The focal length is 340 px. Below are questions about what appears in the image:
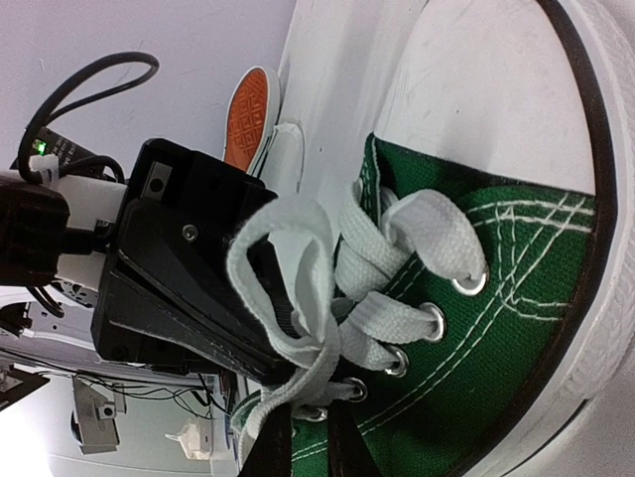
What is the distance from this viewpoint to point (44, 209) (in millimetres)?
91

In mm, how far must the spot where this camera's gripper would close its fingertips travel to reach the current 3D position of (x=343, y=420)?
17

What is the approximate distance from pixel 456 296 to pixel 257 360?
0.181 ft

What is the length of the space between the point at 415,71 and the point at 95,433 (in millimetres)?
984

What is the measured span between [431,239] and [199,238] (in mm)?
90

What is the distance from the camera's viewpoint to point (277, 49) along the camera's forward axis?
1.779ft

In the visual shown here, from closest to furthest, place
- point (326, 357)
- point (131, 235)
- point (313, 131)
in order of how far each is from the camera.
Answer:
1. point (326, 357)
2. point (131, 235)
3. point (313, 131)

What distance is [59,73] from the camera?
1.494ft

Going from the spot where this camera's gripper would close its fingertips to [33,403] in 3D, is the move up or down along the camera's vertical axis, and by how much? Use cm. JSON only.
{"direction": "down", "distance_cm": 67.5}

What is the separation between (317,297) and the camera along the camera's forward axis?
8.4cm

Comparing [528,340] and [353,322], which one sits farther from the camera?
[353,322]

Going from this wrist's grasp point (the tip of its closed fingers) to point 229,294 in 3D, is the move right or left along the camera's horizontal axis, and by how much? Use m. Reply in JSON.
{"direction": "left", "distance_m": 0.026}

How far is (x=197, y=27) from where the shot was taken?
1.629ft

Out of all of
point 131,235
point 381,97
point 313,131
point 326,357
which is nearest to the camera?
point 326,357

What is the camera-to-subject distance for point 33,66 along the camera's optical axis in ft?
1.41

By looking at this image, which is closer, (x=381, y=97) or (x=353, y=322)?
(x=353, y=322)

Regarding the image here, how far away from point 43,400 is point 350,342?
1.65 m

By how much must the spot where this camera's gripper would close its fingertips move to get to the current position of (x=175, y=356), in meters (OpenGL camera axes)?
(-0.066, -0.004, -0.053)

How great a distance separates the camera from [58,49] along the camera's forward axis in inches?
17.19

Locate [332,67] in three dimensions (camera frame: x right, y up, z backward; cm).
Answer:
(1.9, 14.8, -27.3)

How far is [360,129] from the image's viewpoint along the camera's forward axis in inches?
8.13

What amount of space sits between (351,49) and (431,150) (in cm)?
20.7

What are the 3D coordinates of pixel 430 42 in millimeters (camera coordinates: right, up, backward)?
(29, 48, -71)

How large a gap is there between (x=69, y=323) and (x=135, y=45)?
46.5 cm

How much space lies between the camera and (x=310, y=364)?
82mm

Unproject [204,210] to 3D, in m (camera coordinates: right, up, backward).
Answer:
(-0.047, 0.012, -0.147)
